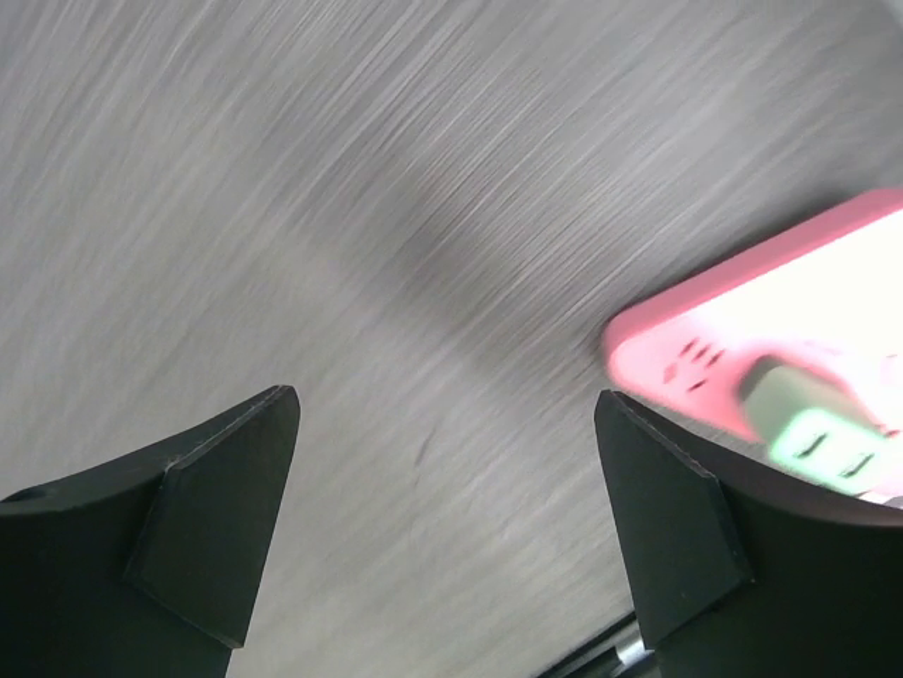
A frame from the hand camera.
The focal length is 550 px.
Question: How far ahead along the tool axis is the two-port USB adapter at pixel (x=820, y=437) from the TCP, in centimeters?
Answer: 1.6

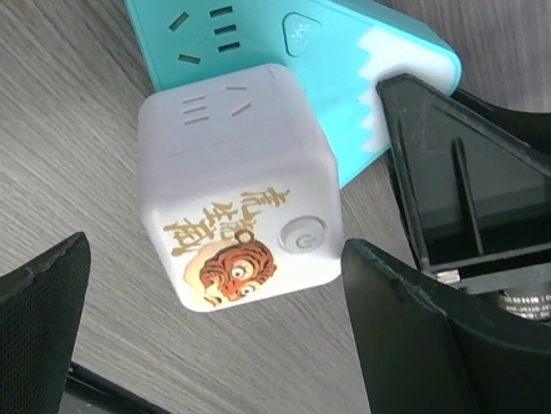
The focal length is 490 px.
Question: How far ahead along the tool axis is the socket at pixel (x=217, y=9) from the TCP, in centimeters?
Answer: 6.3

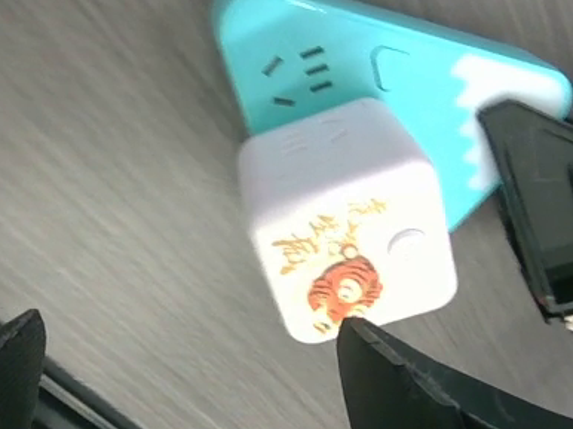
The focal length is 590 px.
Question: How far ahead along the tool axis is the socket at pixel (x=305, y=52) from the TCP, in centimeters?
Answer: 9.8

